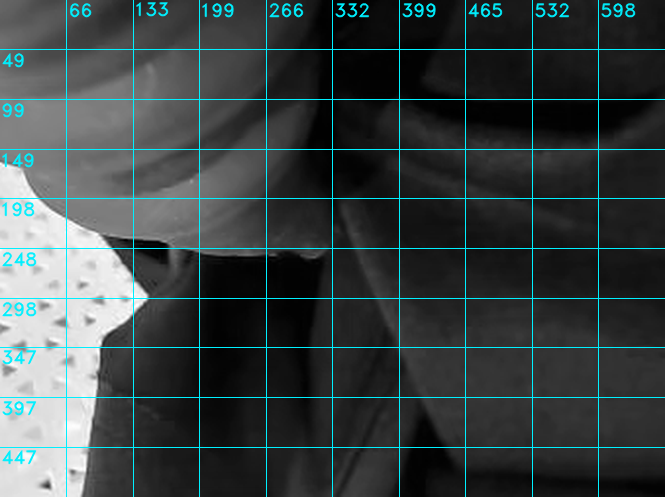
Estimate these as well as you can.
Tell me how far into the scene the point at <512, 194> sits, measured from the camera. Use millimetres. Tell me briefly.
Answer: I'd say 76 mm.
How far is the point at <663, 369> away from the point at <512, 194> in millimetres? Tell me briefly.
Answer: About 26 mm.
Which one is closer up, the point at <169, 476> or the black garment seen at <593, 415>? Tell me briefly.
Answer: It looks like the black garment seen at <593, 415> is nearer.
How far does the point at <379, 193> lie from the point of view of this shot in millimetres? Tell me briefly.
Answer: I'd estimate 81 mm.
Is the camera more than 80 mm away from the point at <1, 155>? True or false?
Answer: false
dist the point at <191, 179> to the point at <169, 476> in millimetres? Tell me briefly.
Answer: Close to 64 mm.
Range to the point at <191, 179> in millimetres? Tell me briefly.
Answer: The depth is 65 mm.
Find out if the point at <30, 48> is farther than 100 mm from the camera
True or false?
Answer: false
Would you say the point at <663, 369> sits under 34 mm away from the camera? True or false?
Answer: false
